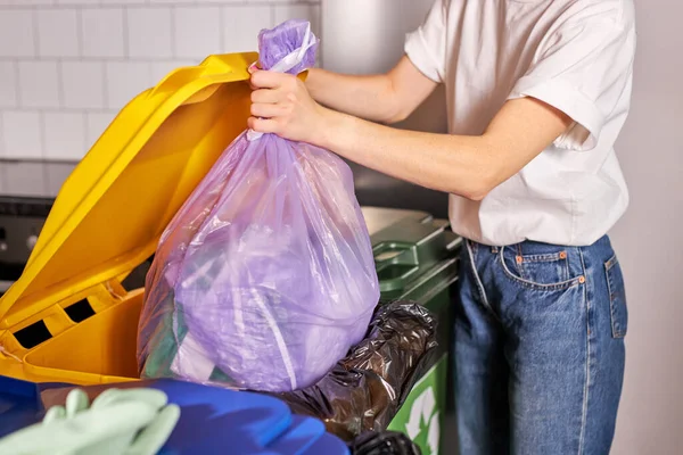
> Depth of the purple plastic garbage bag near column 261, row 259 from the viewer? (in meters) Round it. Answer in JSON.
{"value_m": 1.8}
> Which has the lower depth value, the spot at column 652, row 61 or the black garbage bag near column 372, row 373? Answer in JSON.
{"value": "black garbage bag near column 372, row 373"}
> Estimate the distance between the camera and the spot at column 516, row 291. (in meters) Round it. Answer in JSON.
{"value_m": 2.3}
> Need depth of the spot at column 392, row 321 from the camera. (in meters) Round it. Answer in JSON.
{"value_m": 2.0}
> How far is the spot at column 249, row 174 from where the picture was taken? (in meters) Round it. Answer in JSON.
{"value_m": 1.9}
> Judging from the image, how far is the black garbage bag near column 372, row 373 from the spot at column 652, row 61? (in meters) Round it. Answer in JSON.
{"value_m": 1.2}
